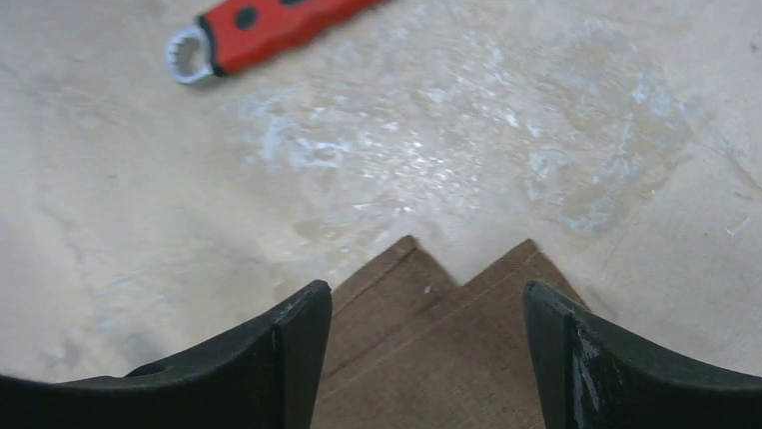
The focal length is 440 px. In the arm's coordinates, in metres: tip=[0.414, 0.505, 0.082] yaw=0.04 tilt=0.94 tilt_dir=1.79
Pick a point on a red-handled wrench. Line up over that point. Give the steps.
Red-handled wrench: pixel (248, 28)
Where the gripper would land: (459, 279)
Offset right in the picture ≈ -0.102 m
Offset up in the picture ≈ 0.125 m
Picture right, in the arm's axes = (cos(yaw), sin(yaw)) = (cos(0.04), sin(0.04)) = (0.999, 0.040)
Picture up, in the arm's axes = (-sin(yaw), cos(yaw)) = (-0.040, 0.999)
Move = offset right · picture right + offset up · picture up = -0.102 · (0.999, 0.040) + 0.125 · (-0.040, 0.999) = (-0.107, 0.121) m
Goal = tip + move = (0.414, 0.505) + (-0.107, 0.121) = (0.307, 0.626) m
Length of the move = √((-0.107)² + 0.121²) = 0.162 m
Lined up before moving (within 0.02 m)? 0.162 ≥ 0.02, so no
